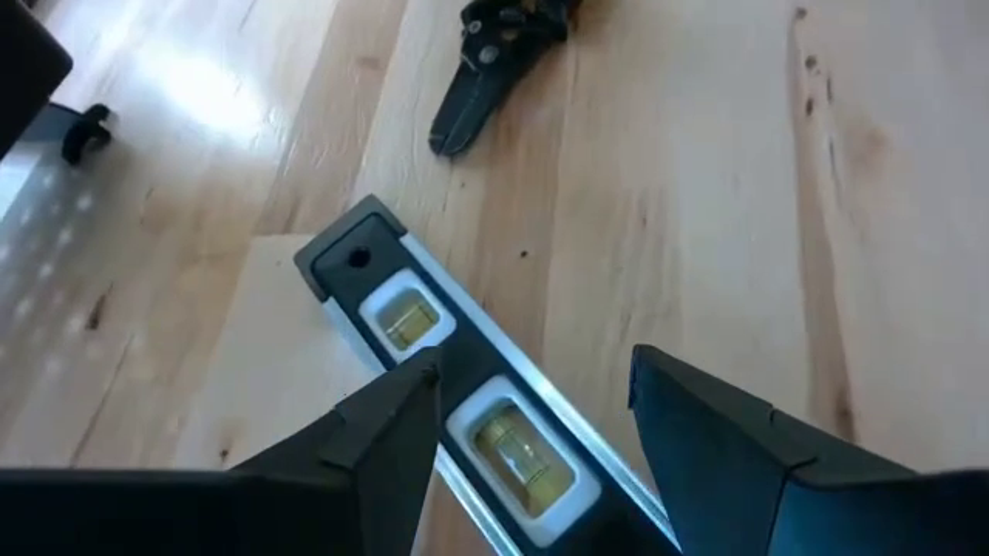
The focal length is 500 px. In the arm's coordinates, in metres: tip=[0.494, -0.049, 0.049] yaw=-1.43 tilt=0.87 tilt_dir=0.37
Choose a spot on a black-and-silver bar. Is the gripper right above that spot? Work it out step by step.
Black-and-silver bar: at (553, 499)
Spot straight below the gripper: (571, 416)
Error right in the picture ≈ -0.006 m
Error up in the picture ≈ -0.022 m
Picture right, in the arm's axes = (cos(yaw), sin(yaw)) = (cos(-1.43), sin(-1.43)) = (0.140, -0.990)
Picture up, in the arm's axes = (-sin(yaw), cos(yaw)) = (0.990, 0.140)
Move = error right × picture right + error up × picture up = -0.006 × (0.140, -0.990) + (-0.022) × (0.990, 0.140) = (-0.023, 0.003) m
Target = tip + move = (0.494, -0.049) + (-0.023, 0.003) = (0.471, -0.046) m
Length of the move = √((-0.023)² + 0.003²) = 0.023 m
Lined up (within 0.02 m)? 0.023 ≥ 0.02, so no
